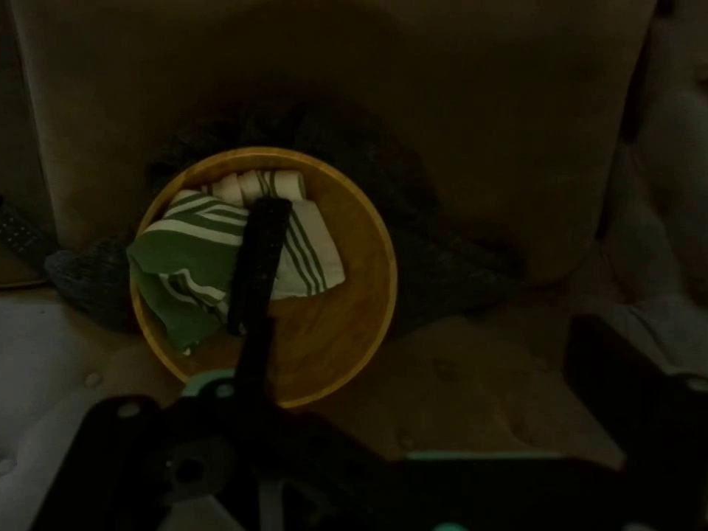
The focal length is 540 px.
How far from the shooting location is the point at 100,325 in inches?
29.89

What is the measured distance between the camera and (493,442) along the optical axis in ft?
2.369

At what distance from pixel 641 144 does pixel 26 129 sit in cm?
81.9

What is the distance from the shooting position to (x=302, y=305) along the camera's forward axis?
2.198 feet

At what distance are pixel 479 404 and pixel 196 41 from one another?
593 mm

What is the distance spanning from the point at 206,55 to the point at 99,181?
8.55 inches

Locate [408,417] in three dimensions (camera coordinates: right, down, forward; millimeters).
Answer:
(73, 204, 734)

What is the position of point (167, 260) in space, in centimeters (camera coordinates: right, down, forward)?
(-19.2, -0.5, 54.4)

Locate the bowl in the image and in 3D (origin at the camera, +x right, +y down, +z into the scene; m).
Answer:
(356, 295), at (0.002, 0.035, 0.634)

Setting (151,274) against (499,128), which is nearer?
(151,274)

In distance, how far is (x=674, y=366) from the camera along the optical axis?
2.318 ft

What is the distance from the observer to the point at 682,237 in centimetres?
70.3

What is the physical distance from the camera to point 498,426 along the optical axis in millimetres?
740

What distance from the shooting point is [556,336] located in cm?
84.3

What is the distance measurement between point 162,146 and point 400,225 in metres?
0.300

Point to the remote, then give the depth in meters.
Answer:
[260, 258], 0.620 meters

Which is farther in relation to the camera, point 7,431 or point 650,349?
point 650,349

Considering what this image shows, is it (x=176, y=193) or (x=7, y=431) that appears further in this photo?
(x=7, y=431)

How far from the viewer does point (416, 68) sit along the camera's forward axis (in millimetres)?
677
